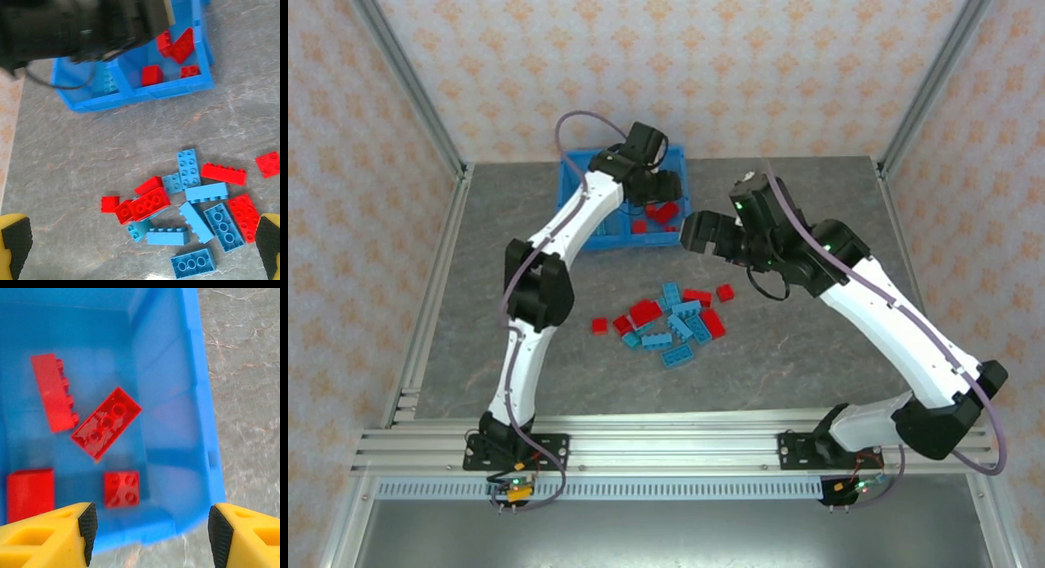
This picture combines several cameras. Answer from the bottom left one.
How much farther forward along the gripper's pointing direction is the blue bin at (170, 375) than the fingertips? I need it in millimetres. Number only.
105

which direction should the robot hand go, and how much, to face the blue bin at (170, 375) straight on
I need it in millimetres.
13 to the right and 32 up

